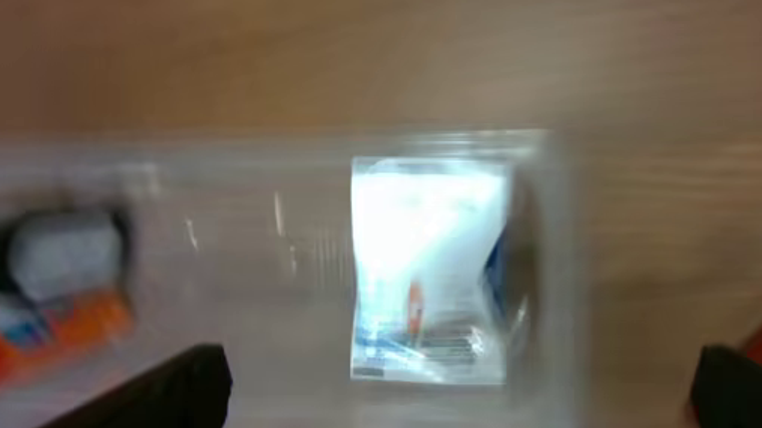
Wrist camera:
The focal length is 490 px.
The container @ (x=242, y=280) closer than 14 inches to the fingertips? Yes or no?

yes

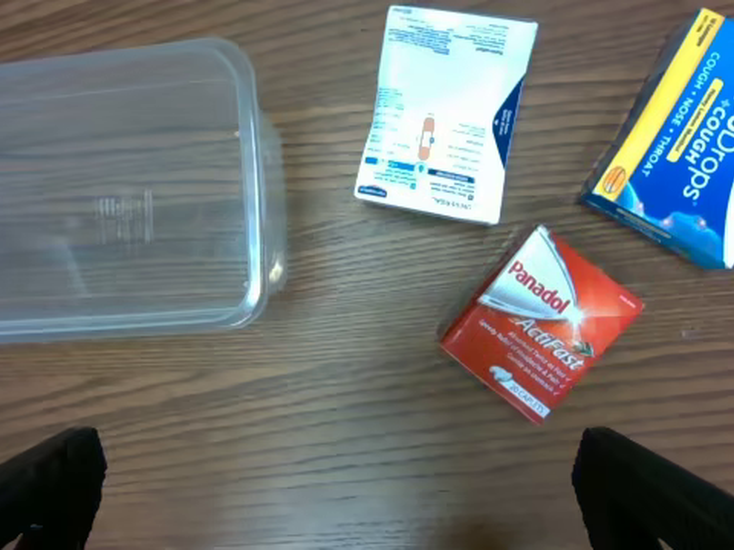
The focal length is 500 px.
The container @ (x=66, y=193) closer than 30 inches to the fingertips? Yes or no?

yes

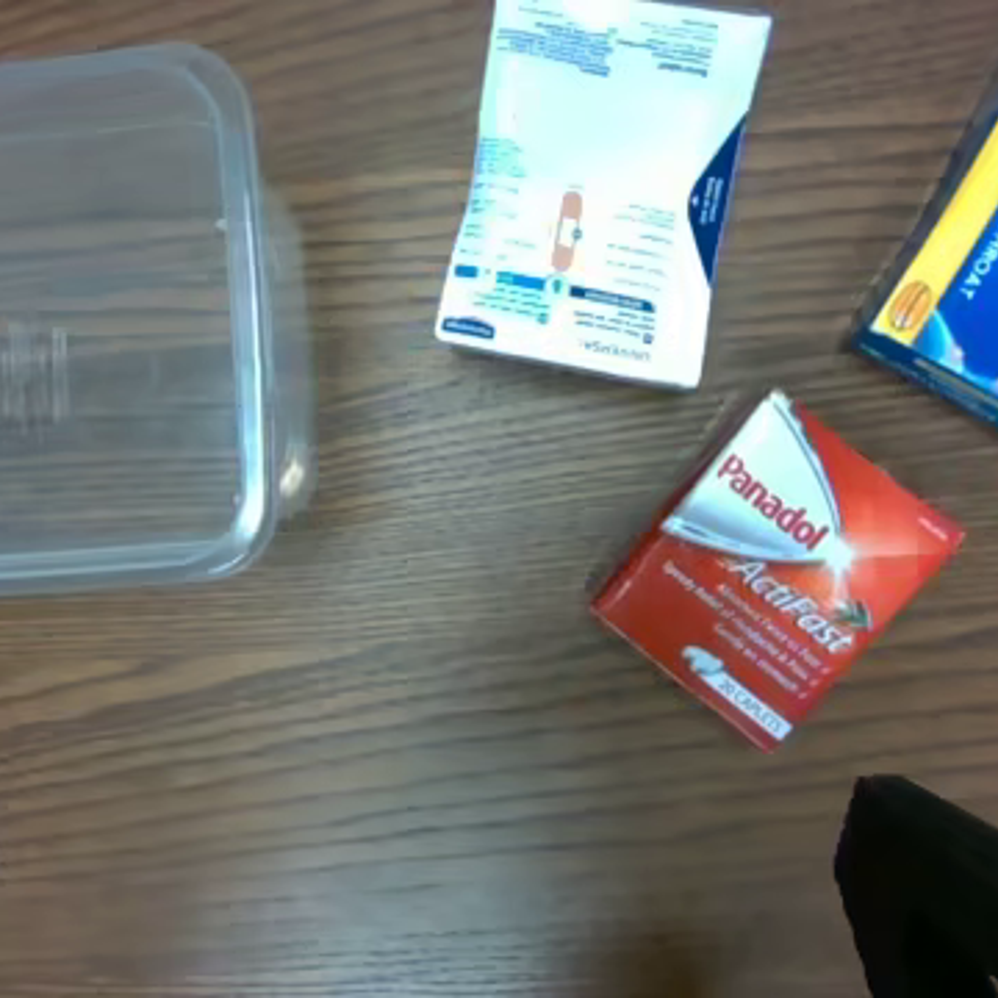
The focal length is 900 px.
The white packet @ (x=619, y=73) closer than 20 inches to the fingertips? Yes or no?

yes

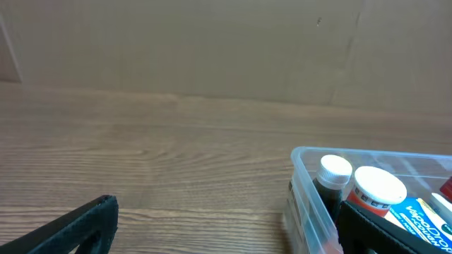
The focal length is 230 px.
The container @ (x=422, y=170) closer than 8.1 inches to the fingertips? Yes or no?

no

